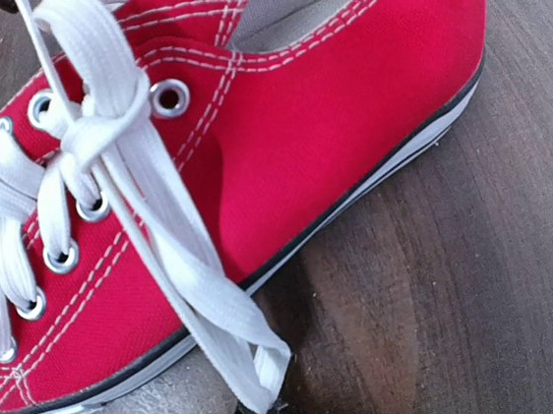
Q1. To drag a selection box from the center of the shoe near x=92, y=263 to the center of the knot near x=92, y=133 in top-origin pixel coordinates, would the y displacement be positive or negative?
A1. Negative

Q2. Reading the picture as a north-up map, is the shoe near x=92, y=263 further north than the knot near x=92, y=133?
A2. No

